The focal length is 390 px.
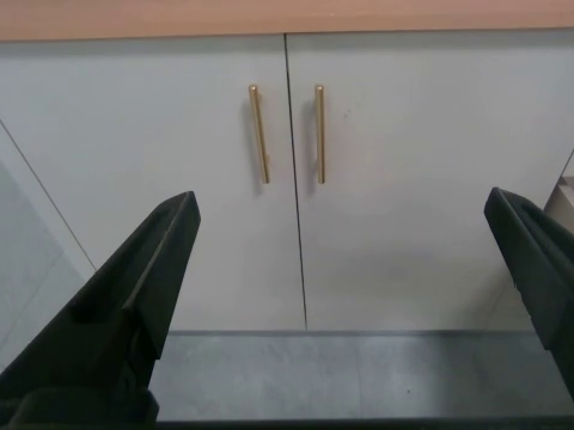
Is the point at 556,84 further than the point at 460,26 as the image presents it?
Yes

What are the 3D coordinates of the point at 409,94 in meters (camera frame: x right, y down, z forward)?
(0.159, -0.156, 0.494)

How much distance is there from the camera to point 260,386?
93.8cm

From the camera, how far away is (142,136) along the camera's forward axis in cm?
55.9

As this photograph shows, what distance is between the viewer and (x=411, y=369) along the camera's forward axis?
93.3 cm

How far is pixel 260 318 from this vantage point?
880 mm

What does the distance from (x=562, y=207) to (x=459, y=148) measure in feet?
0.725

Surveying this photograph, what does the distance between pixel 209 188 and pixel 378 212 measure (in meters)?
0.275

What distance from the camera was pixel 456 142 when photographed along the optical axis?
1.765ft

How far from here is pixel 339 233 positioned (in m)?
0.679

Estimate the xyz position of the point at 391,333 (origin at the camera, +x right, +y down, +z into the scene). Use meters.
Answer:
(0.279, 0.317, 1.009)

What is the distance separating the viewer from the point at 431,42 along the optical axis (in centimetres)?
44.5

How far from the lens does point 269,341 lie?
3.374ft

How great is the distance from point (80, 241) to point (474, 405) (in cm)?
89.8

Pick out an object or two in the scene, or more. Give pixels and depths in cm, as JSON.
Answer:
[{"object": "cabinet doors", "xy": [287, 179], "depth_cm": 60.1}]

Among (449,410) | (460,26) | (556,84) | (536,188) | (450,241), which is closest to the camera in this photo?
(460,26)

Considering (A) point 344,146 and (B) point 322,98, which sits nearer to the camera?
(B) point 322,98

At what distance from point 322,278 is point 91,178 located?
0.441 meters
